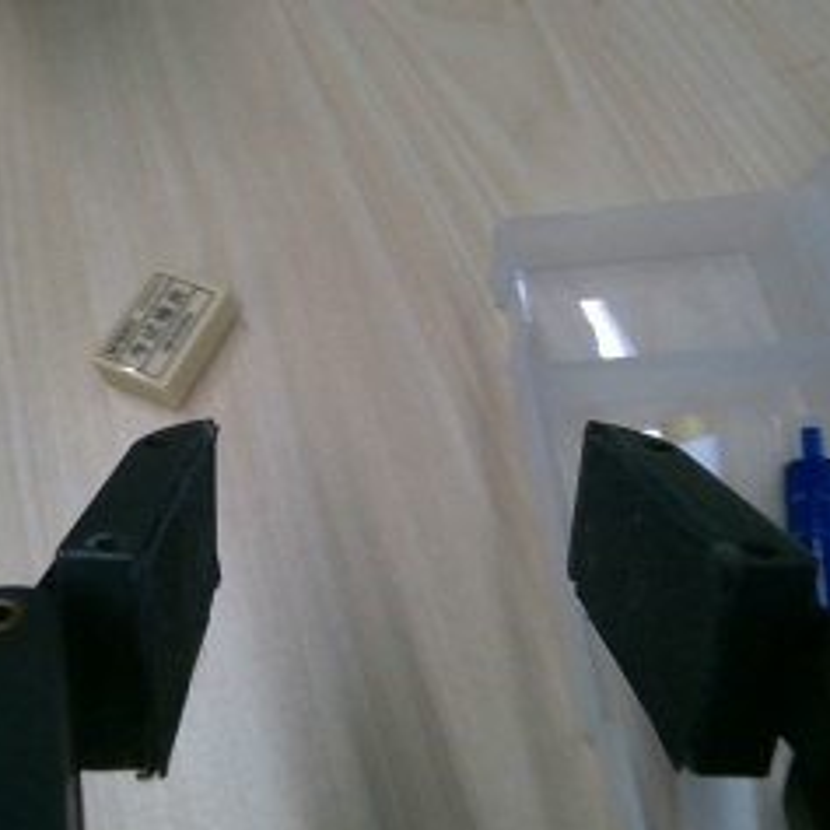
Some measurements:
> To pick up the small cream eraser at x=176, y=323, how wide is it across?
Approximately 2.4 cm.
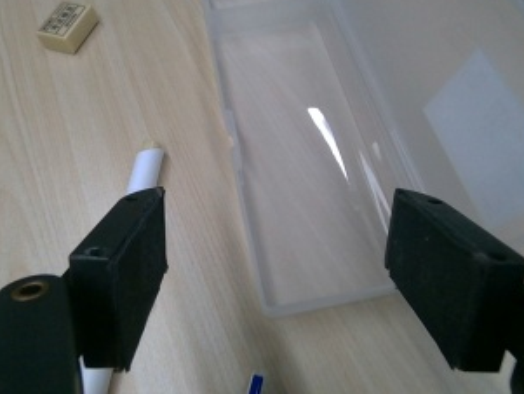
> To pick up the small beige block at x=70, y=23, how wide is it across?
Approximately 2.5 cm.
